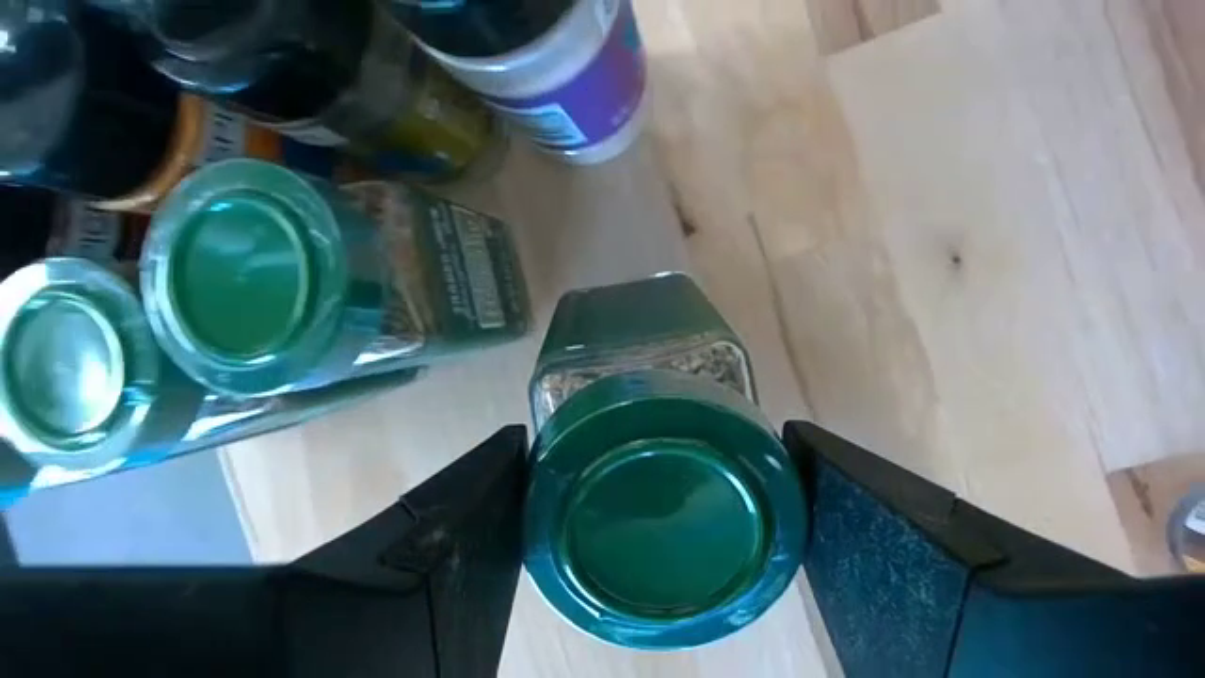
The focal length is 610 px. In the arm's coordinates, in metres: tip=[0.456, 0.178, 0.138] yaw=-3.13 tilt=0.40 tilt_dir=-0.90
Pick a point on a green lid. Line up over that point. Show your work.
Green lid: pixel (667, 518)
Where the gripper would land: (663, 450)
Gap right in the picture ~ 0.003 m
Gap up in the picture ~ -0.007 m
Picture right, in the arm's axes = (cos(yaw), sin(yaw)) = (cos(-3.13), sin(-3.13)) = (-1.000, -0.012)
Picture up, in the arm's axes = (-sin(yaw), cos(yaw)) = (0.012, -1.000)
Move = gap right * picture right + gap up * picture up = 0.003 * (-1.000, -0.012) + (-0.007) * (0.012, -1.000) = (-0.003, 0.007) m
New position = tip + move = (0.456, 0.178) + (-0.003, 0.007) = (0.453, 0.185) m
Distance to move = sqrt((-0.003)**2 + 0.007**2) = 0.008 m
Lined up already (within 0.02 m)? 0.008 < 0.02, so yes
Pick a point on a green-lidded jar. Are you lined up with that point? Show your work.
Green-lidded jar: pixel (283, 275)
Where the gripper would land: (663, 450)
Gap right in the picture ~ -0.069 m
Gap up in the picture ~ 0.031 m
Picture right, in the arm's axes = (cos(yaw), sin(yaw)) = (cos(-3.13), sin(-3.13)) = (-1.000, -0.012)
Picture up, in the arm's axes = (-sin(yaw), cos(yaw)) = (0.012, -1.000)
Move = gap right * picture right + gap up * picture up = -0.069 * (-1.000, -0.012) + 0.031 * (0.012, -1.000) = (0.069, -0.030) m
New position = tip + move = (0.456, 0.178) + (0.069, -0.030) = (0.525, 0.148) m
Distance to move = sqrt(0.069**2 + (-0.030)**2) = 0.075 m
Lined up (within 0.02 m)? 0.075 >= 0.02, so no
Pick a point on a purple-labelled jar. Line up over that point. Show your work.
Purple-labelled jar: pixel (562, 85)
Where the gripper would land: (663, 450)
Gap right in the picture ~ -0.028 m
Gap up in the picture ~ 0.077 m
Picture right, in the arm's axes = (cos(yaw), sin(yaw)) = (cos(-3.13), sin(-3.13)) = (-1.000, -0.012)
Picture up, in the arm's axes = (-sin(yaw), cos(yaw)) = (0.012, -1.000)
Move = gap right * picture right + gap up * picture up = -0.028 * (-1.000, -0.012) + 0.077 * (0.012, -1.000) = (0.029, -0.077) m
New position = tip + move = (0.456, 0.178) + (0.029, -0.077) = (0.485, 0.101) m
Distance to move = sqrt(0.029**2 + (-0.077)**2) = 0.082 m
Lined up already (within 0.02 m)? 0.082 >= 0.02, so no
